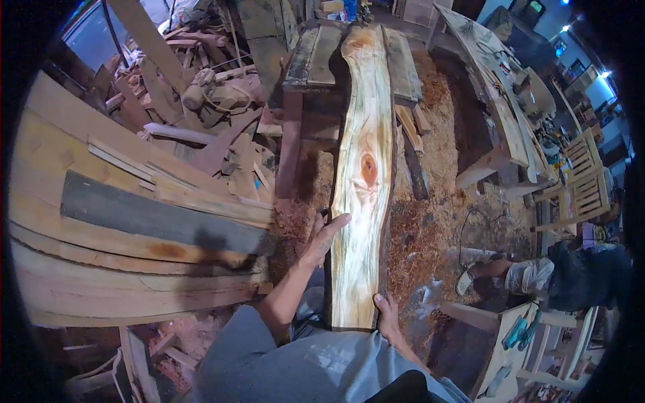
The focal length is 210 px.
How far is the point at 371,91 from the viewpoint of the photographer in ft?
1.823

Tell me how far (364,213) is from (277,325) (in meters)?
0.324

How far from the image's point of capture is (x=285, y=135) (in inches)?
48.84

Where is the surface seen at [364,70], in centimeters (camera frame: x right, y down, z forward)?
(13.4, -45.4, 57.7)

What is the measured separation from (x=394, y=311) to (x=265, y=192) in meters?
1.250

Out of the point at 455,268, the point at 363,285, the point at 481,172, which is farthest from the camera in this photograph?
the point at 481,172

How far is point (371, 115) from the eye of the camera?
1.757 ft

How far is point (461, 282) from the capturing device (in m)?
1.335

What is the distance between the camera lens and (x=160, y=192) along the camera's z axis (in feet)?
2.333

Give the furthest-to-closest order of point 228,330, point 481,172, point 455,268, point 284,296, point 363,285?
1. point 481,172
2. point 455,268
3. point 363,285
4. point 284,296
5. point 228,330

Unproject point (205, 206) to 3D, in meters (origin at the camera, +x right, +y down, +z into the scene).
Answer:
(-0.572, 0.004, 0.872)

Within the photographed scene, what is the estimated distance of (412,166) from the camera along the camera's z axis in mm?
1513

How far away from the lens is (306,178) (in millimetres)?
1542

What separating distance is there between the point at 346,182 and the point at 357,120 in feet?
0.618

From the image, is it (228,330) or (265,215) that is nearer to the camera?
(228,330)

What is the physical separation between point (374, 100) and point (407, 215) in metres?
1.117

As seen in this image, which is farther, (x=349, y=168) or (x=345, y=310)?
(x=349, y=168)

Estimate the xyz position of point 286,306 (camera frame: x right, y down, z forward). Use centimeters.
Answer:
(-8.0, 21.2, 39.4)

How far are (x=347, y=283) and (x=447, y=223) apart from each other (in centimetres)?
140.9

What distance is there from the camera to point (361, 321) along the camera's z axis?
0.429 metres

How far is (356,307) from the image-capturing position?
43.8 centimetres

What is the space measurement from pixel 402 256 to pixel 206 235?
4.281 feet

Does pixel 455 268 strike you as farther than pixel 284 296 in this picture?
Yes
